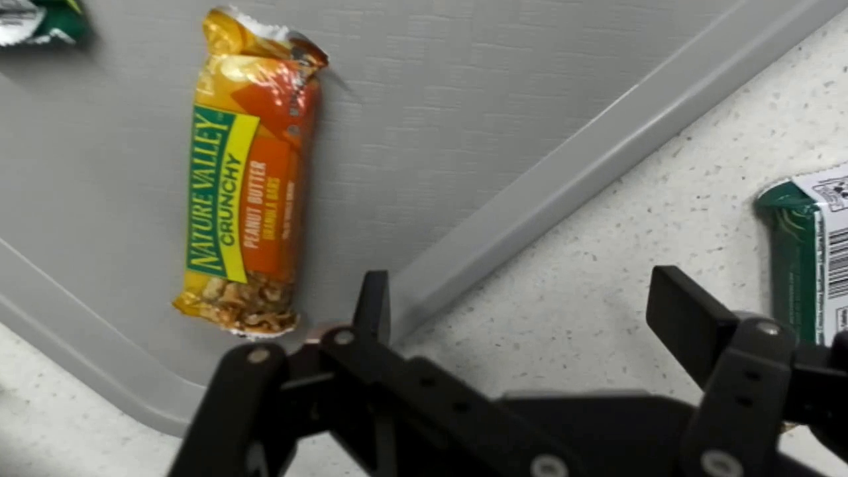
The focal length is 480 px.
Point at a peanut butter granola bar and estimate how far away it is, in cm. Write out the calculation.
Location: (248, 179)
Opposite edges: (188, 167), (306, 180)
Size in the image = √((306 - 188)² + (180 - 167)²) = 119 px
Real size ≈ 4.2 cm
Distance from the camera = focal length · real size / size in the image = 480 · 4.2 / 119 = 16.9 cm
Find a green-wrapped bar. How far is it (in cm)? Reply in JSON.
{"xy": [805, 254], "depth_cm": 19.9}
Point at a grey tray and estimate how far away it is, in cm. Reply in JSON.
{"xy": [424, 119], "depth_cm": 19.4}
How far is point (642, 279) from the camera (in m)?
0.224
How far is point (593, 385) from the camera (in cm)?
24.5
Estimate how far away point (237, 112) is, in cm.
16.7
